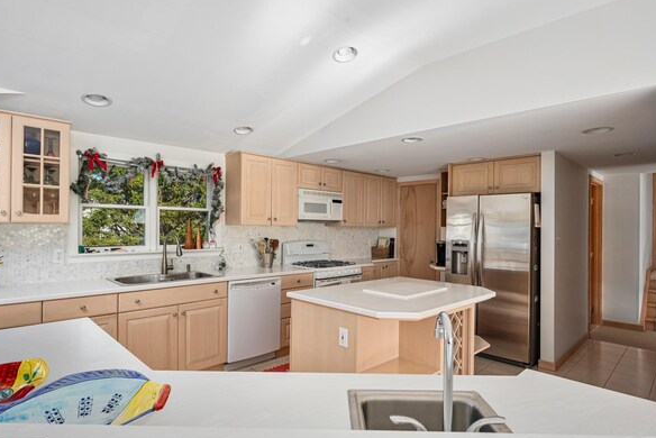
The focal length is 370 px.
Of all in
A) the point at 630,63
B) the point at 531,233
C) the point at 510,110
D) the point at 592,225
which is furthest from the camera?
the point at 592,225

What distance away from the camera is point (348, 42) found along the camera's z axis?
8.14 ft

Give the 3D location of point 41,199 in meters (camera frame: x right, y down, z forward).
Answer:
(-2.08, -0.14, 2.71)

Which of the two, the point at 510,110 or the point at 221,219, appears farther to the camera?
the point at 221,219

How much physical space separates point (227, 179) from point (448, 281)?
2.70m

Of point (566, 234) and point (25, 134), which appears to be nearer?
point (25, 134)

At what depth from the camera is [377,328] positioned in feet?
7.65

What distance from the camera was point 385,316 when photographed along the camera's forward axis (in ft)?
6.41

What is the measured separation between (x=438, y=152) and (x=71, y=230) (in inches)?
134

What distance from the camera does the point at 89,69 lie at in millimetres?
2364

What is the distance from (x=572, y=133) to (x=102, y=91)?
3474 millimetres

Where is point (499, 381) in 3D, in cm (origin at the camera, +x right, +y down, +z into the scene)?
(58, 55, 125)

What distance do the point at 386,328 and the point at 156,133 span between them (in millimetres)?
2612

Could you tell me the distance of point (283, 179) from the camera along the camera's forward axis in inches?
167

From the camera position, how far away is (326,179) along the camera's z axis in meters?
4.71

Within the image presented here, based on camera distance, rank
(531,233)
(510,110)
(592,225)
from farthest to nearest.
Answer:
1. (592,225)
2. (531,233)
3. (510,110)

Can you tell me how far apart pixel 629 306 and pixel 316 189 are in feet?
15.3

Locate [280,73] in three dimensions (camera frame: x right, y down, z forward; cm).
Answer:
(-35, -106, 275)

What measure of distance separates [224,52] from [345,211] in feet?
9.48

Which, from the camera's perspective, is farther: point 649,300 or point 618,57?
point 649,300

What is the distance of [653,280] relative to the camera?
5.75 metres

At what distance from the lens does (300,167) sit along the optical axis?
4.43m

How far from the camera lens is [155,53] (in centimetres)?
233
